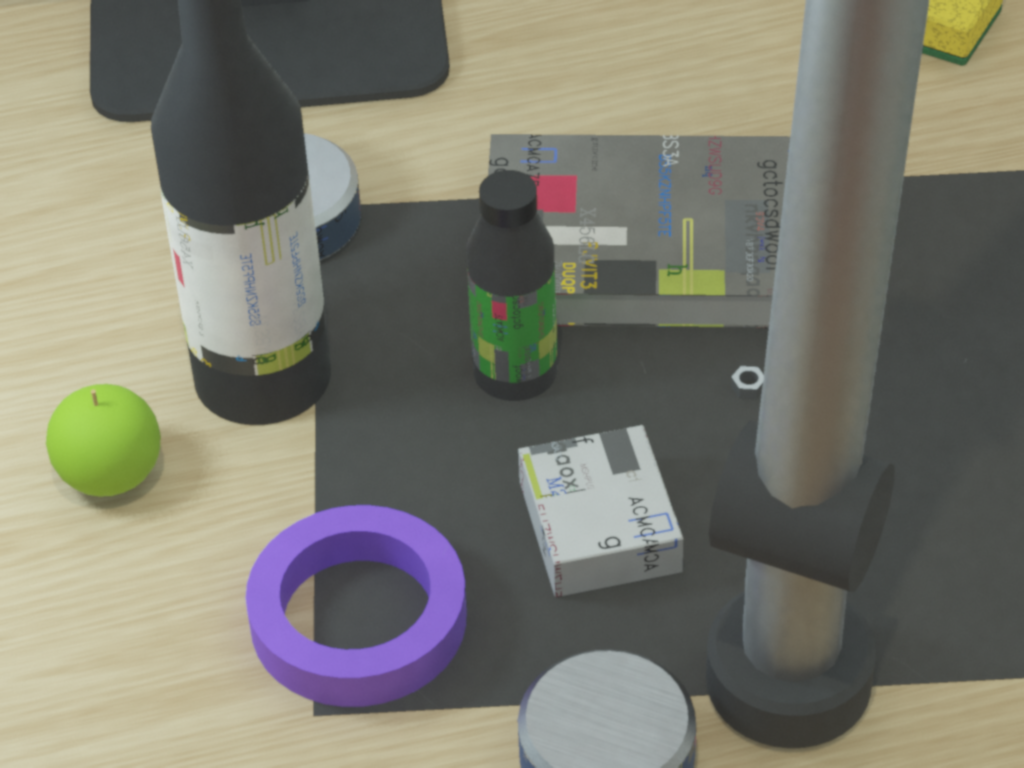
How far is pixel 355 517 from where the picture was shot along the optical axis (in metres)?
1.386

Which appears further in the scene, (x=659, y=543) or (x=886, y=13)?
(x=659, y=543)

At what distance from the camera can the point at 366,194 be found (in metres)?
1.586

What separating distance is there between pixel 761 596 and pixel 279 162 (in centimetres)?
32.2

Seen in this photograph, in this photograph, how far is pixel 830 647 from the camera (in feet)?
4.219

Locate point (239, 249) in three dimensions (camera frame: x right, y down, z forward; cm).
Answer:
(-13.8, -6.8, 136.6)

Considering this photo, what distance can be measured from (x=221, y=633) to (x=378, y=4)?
489mm

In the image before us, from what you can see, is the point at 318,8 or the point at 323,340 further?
the point at 318,8

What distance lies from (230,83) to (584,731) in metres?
0.355

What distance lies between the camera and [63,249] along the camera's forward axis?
1562 mm

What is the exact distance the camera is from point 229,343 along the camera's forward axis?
1.418 meters

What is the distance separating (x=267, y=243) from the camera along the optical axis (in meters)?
1.369

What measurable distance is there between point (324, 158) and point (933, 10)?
1.263 feet

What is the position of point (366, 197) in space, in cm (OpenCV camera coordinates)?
(-8.5, -10.9, 158.4)

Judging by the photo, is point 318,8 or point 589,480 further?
point 318,8

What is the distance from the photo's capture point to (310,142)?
5.136 feet

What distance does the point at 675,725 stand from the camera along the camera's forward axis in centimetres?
127.9
